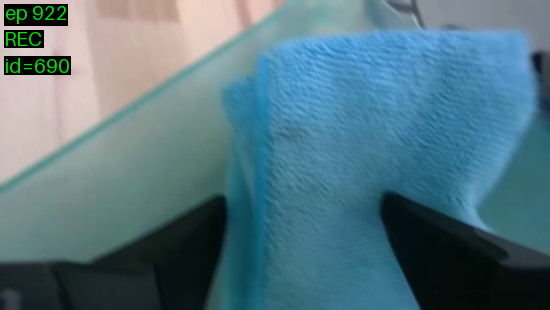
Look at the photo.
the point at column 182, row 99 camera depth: 13.6 centimeters
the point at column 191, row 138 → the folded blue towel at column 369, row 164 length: 8.3 centimeters
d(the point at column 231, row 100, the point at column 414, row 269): 7.9 centimeters
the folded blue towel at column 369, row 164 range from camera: 9.8 centimeters
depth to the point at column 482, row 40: 8.6 centimeters
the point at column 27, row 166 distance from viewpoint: 10.5 centimeters
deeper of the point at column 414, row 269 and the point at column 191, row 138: The point at column 191, row 138
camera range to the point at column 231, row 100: 9.3 centimeters
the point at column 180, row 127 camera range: 13.2 centimeters
